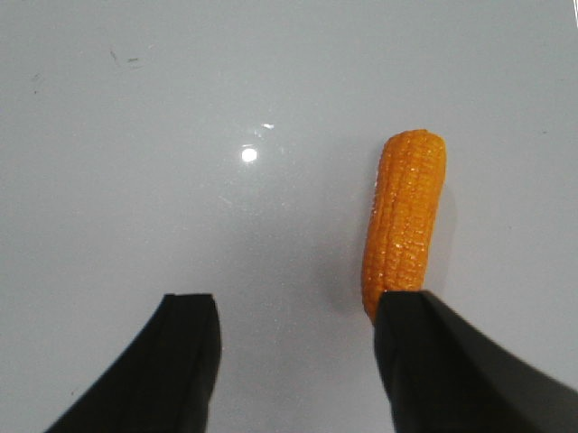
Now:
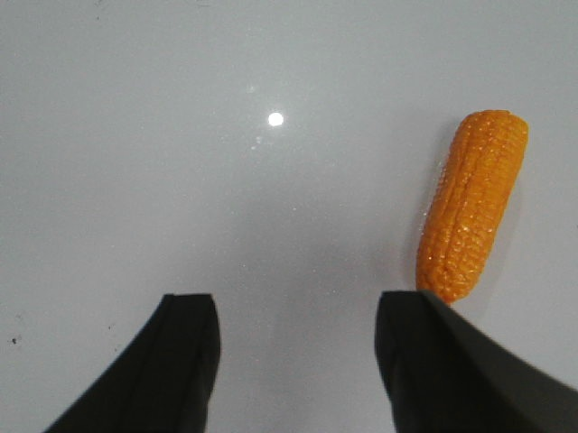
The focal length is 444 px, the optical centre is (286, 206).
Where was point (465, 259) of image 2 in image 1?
[402, 275]
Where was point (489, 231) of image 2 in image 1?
[421, 245]
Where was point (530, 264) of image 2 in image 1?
[469, 269]
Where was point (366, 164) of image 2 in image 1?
[305, 196]
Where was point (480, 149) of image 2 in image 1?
[402, 168]
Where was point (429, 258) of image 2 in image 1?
[369, 278]
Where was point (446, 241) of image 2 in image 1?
[382, 260]
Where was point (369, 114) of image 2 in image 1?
[303, 148]
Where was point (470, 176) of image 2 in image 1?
[395, 195]
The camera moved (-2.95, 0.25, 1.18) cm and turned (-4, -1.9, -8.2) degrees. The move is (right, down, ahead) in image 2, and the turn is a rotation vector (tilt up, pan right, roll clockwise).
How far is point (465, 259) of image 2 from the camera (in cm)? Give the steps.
In image 1: (402, 275)
Lens distortion: small
Corrected for the turn = (402, 275) rotated by (4, 1.9, 8.2) degrees = (408, 261)
Parallax in x = 408 − 465 = -57 px
Pixels from centre = 408 − 286 = 122 px
Depth = (focal length × move right − pixels from centre × move ahead) ÷ parallax = (444 × (-2.95) − 122 × 1.18) ÷ (-57) = (-1309.8 − 143.96) ÷ (-57) = -1453.76 ÷ (-57) = 25.5 cm
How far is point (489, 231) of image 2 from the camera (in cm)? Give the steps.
In image 1: (421, 245)
Lens distortion: small
Corrected for the turn = (421, 245) rotated by (4, 1.9, 8.2) degrees = (432, 234)
Parallax in x = 432 − 489 = -57 px
Pixels from centre = 432 − 286 = 146 px
Depth = (focal length × move right − pixels from centre × move ahead) ÷ parallax = (444 × (-2.95) − 146 × 1.18) ÷ (-57) = (-1309.8 − 172.28) ÷ (-57) = -1482.08 ÷ (-57) = 26.0 cm
